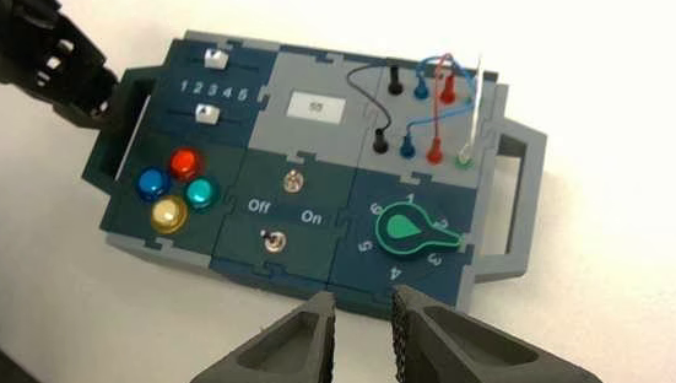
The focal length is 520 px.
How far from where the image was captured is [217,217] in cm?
44.0

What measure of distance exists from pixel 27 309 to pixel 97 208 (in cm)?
12.5

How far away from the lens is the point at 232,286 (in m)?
0.513

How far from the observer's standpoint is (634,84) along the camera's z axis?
53.7 cm

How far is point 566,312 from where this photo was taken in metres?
0.467

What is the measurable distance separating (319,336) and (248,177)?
1.180 ft

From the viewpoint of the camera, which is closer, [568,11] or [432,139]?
[432,139]

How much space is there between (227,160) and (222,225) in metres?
0.060

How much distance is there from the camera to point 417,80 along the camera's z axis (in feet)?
1.506

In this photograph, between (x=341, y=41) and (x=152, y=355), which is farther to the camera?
(x=341, y=41)

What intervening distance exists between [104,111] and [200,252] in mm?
150

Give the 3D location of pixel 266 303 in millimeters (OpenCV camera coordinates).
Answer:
(-69, 109, 503)

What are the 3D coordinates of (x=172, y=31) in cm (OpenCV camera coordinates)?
(-20.0, -19.3, 63.4)

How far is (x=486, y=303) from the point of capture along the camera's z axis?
1.566 feet

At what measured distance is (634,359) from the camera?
446mm

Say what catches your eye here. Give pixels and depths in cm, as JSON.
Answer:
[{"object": "bottom switch", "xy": [275, 242], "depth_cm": 42.3}]

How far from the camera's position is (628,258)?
18.77 inches
